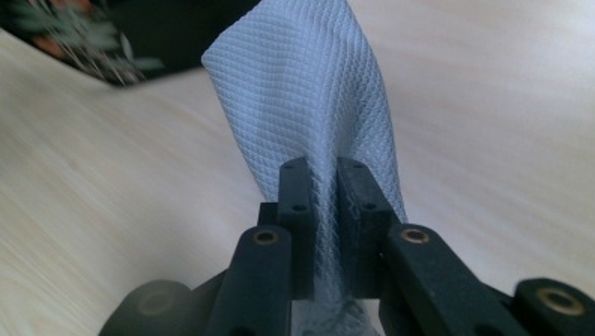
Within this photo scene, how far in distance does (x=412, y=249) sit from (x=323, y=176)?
3.6cm

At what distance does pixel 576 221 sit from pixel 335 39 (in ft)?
0.564

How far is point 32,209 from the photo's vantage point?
0.708ft

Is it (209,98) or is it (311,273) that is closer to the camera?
(311,273)

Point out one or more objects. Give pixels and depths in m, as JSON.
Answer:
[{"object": "cloth", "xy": [305, 83], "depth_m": 0.102}]

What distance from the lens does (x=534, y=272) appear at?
0.563 feet

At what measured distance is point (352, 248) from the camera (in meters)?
0.078

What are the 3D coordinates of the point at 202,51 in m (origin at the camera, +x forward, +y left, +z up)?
(0.246, 0.072, 0.088)

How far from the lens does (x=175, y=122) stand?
0.232 meters

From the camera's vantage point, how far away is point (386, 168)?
0.115 m

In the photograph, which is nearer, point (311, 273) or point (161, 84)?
point (311, 273)

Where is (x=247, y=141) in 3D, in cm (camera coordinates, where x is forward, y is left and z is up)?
(12.0, 1.8, 1.0)

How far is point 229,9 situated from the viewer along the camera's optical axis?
22.5 cm

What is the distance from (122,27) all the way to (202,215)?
5.43 inches

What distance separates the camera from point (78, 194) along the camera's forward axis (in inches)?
8.55

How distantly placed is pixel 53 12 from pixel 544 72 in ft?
1.049

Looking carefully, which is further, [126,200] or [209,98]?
[209,98]

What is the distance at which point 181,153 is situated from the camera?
22.1 cm
